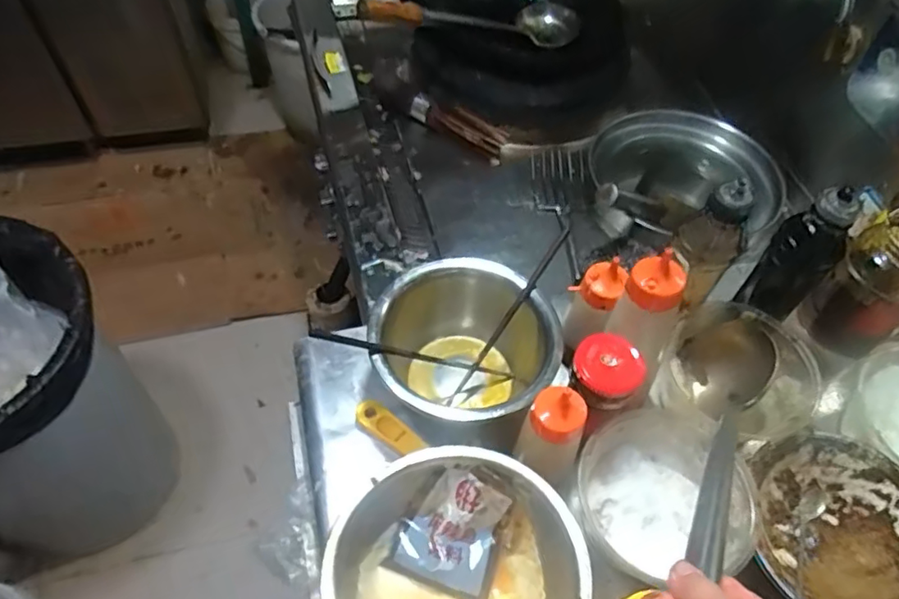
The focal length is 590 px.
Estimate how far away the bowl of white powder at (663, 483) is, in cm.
57.2
